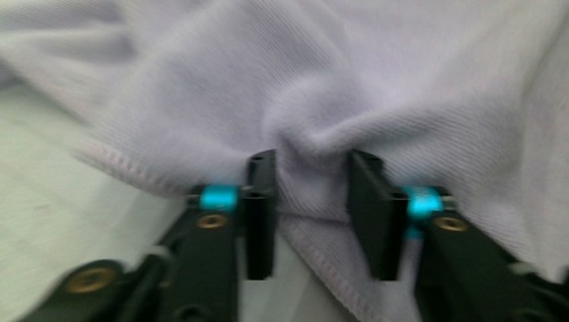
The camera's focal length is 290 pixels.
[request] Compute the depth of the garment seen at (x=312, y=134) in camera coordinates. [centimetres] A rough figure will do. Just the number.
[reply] 12
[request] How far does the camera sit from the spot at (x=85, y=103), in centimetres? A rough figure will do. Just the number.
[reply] 13
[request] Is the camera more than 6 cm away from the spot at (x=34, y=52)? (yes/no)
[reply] Yes.
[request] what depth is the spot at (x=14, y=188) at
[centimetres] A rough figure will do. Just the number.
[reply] 12
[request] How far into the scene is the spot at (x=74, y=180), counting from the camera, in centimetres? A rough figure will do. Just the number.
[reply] 12
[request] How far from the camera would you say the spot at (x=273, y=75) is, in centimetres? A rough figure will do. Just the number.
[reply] 13
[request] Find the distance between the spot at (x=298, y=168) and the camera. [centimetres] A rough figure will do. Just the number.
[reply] 11
